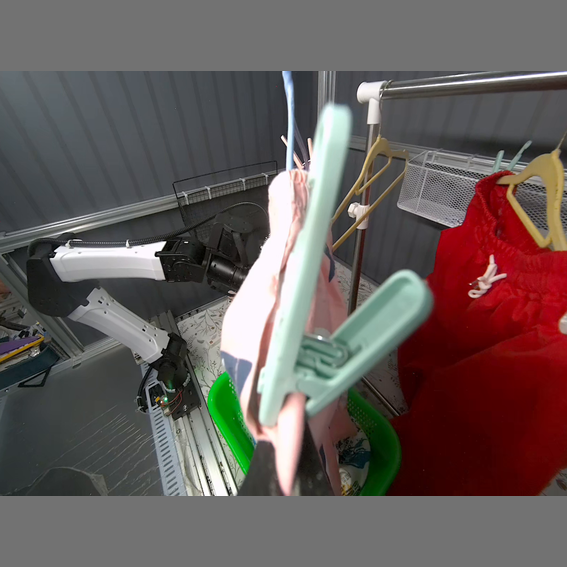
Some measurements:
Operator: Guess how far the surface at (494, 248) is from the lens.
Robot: 32.6 cm.
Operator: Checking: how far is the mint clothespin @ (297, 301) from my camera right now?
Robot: 6.2 cm.
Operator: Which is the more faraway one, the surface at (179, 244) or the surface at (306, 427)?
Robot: The surface at (179, 244).
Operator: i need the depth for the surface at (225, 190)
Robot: 80.2 cm.
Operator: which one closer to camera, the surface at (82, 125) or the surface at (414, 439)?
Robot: The surface at (414, 439).
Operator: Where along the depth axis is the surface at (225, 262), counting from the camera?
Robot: 44.2 cm.
